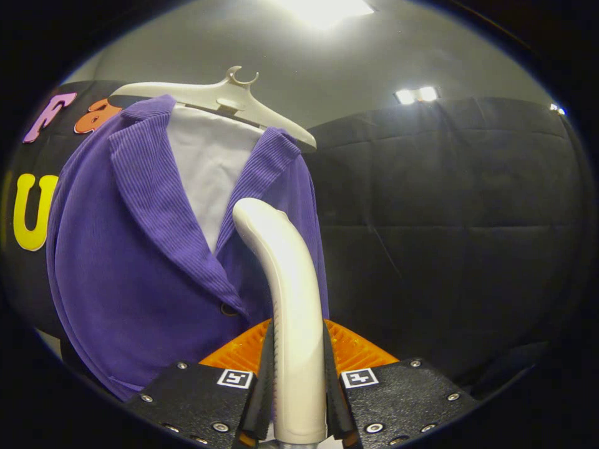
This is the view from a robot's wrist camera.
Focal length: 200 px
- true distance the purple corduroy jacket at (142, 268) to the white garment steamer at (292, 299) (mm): 140
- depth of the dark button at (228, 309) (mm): 184
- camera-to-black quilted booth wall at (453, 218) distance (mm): 486
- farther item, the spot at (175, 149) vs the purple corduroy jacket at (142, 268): spot at (175, 149)
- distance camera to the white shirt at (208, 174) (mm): 212
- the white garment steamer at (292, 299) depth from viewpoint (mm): 117
